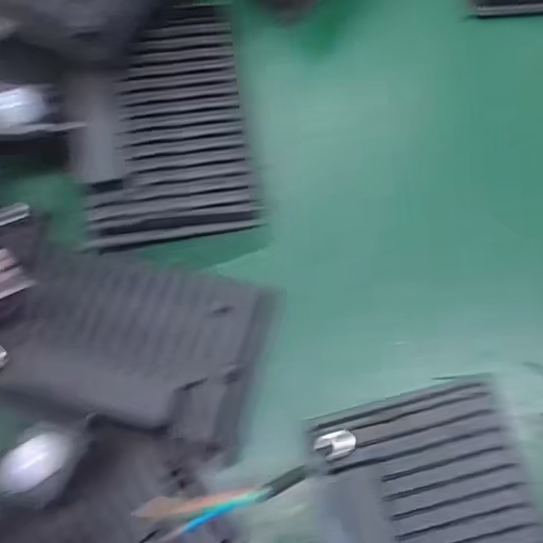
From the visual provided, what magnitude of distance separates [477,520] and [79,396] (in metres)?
0.253

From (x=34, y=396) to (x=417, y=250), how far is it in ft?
1.678

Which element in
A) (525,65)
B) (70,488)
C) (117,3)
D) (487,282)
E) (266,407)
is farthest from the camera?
(266,407)

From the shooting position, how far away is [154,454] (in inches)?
14.08

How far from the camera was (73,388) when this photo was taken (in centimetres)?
34.5

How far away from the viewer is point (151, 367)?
0.349m

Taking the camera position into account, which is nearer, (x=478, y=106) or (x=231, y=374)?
(x=231, y=374)

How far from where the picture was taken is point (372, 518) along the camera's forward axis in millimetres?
310

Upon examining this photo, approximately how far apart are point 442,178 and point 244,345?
1.388ft

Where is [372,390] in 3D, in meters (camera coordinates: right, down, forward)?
(0.135, 0.159, 0.725)

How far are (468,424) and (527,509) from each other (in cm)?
5.7

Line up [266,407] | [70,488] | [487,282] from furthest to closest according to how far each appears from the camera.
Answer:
[266,407]
[487,282]
[70,488]

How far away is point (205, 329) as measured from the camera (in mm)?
367

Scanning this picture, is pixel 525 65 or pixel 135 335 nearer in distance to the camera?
pixel 135 335

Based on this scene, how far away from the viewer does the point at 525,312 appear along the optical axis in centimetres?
63.4

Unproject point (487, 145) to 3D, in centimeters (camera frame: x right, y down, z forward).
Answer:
(25.3, -14.8, 63.9)

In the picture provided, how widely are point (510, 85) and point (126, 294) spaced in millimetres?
474

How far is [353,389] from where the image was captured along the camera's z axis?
2.396 feet

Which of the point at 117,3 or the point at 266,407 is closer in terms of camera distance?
the point at 117,3

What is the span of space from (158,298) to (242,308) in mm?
59

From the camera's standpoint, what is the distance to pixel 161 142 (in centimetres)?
42.0

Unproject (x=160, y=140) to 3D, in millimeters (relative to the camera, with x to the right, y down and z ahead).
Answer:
(-83, -98, 420)

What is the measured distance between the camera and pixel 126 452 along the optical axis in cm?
35.5
